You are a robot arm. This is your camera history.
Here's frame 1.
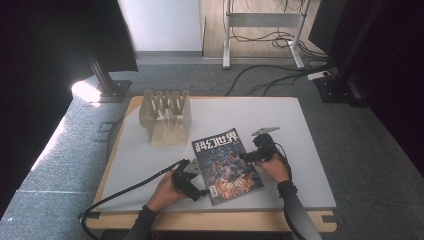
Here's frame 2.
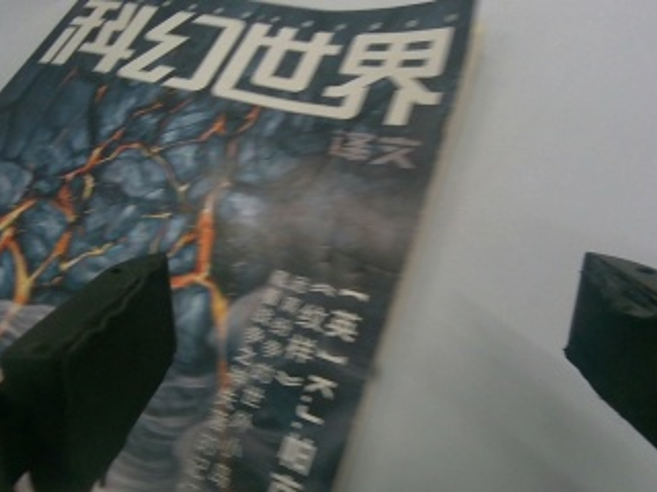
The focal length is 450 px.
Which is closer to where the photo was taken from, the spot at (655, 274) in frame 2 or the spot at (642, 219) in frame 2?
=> the spot at (655, 274) in frame 2
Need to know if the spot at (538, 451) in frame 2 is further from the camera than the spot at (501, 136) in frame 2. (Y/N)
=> N
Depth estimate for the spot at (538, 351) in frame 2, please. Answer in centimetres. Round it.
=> about 12 cm
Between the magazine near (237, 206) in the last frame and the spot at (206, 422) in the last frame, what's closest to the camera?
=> the spot at (206, 422) in the last frame
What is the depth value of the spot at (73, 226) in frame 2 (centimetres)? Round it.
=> about 16 cm
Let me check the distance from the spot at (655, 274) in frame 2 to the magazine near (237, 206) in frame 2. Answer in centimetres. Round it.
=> about 12 cm
